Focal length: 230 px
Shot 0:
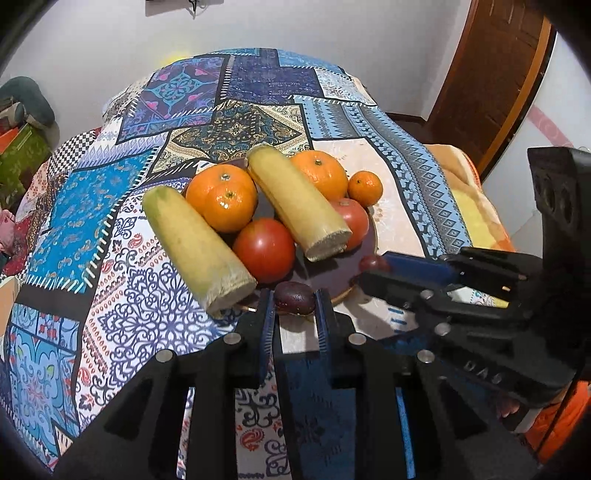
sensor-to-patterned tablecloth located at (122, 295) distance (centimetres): 14.9
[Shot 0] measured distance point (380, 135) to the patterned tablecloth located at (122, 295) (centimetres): 41.3
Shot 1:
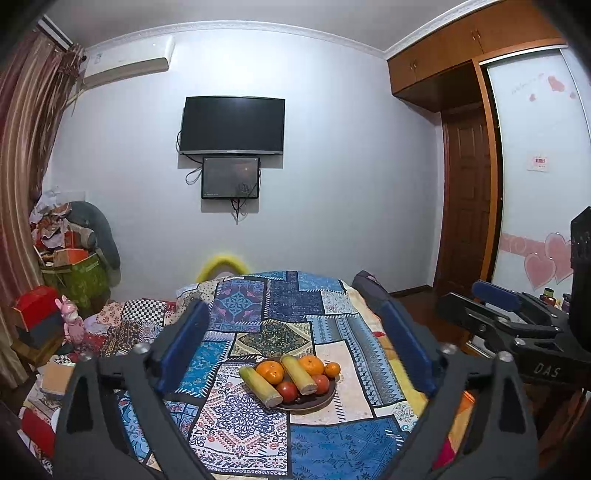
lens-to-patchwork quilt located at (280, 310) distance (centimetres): 75.4
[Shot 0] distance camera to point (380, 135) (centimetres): 34.0
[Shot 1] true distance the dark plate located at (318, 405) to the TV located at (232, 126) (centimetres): 156.5
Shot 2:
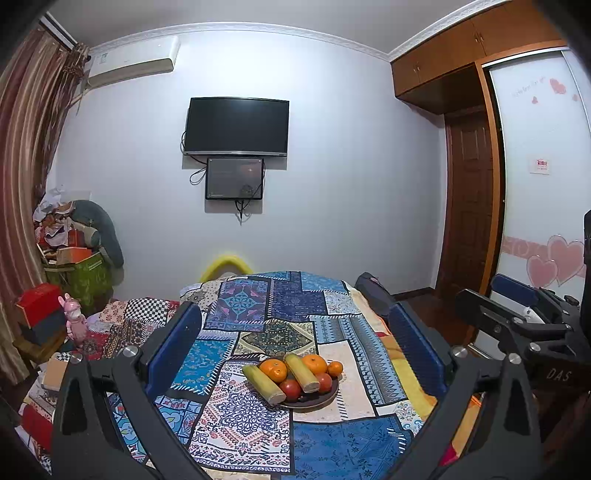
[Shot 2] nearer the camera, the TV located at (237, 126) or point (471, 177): TV located at (237, 126)
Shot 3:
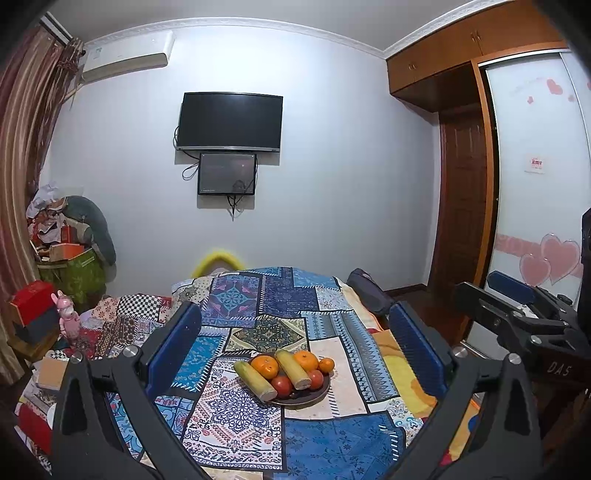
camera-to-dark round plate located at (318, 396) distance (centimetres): 37.8
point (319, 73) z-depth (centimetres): 152.1
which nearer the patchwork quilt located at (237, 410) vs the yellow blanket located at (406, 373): patchwork quilt
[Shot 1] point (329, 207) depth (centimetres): 175.1
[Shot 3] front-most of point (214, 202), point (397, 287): point (214, 202)
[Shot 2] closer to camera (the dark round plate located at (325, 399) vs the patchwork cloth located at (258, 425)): patchwork cloth
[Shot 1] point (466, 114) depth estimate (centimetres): 152.6
